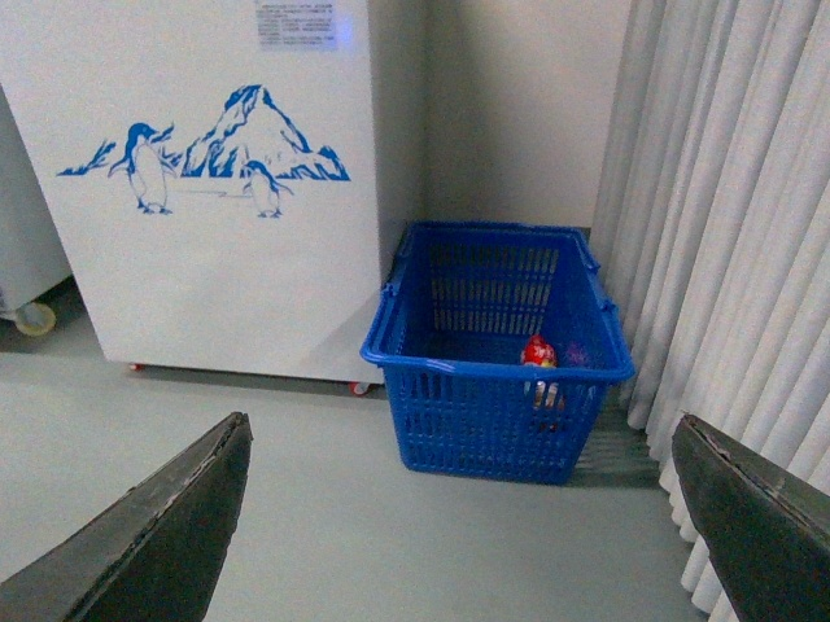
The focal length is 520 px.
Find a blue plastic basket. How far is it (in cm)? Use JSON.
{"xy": [474, 288], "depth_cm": 104.1}
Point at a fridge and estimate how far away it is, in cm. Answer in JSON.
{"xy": [226, 148], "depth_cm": 69.8}
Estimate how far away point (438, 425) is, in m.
0.739
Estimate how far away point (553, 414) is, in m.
0.695
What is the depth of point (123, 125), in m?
0.697
